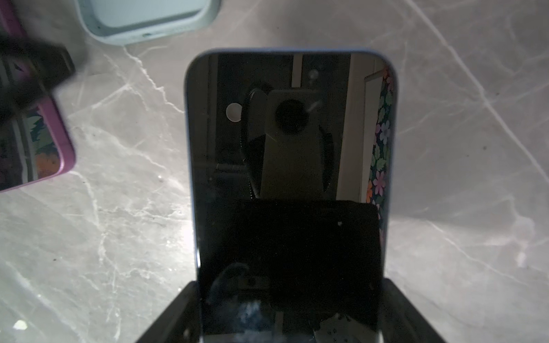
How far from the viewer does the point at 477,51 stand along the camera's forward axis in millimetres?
98

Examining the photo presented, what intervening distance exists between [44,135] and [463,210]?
241mm

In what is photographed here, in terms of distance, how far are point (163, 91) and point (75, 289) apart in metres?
0.16

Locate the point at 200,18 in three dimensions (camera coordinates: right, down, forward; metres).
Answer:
(-0.038, -0.074, 0.117)

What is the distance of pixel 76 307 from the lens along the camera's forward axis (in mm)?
186

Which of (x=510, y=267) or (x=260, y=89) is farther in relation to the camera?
(x=510, y=267)

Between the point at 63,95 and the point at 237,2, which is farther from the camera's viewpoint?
the point at 63,95

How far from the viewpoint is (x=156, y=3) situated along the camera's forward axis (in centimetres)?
12.2

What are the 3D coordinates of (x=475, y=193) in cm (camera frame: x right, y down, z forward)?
(10.2, 1.0, 11.3)

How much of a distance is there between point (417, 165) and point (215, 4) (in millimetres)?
128

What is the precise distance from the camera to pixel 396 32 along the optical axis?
103 millimetres

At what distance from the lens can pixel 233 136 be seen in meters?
0.08

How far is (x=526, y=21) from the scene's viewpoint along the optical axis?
9.2 cm

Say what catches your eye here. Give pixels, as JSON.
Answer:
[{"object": "blue-rimmed phone", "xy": [291, 139]}]

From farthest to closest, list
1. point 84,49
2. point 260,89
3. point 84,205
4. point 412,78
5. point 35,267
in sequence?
point 35,267 → point 84,205 → point 84,49 → point 412,78 → point 260,89

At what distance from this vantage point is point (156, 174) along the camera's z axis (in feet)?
0.48

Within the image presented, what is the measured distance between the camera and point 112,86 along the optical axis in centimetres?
13.8

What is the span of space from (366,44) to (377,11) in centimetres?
1.4
